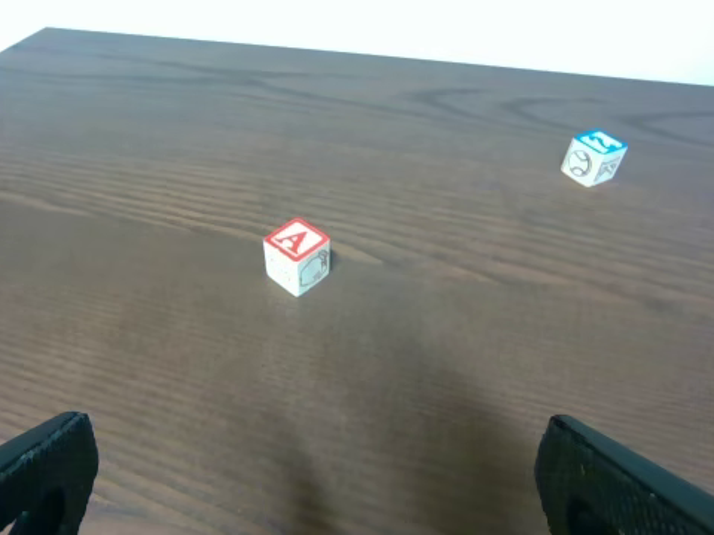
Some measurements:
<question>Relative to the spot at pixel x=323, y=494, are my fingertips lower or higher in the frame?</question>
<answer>In the frame, the fingertips appear higher than the spot at pixel x=323, y=494.</answer>
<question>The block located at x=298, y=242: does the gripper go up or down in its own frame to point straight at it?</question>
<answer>Move the gripper down.</answer>
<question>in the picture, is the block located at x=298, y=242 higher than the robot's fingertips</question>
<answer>Yes.</answer>
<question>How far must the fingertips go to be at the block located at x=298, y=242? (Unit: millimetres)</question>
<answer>It measures 200mm.</answer>
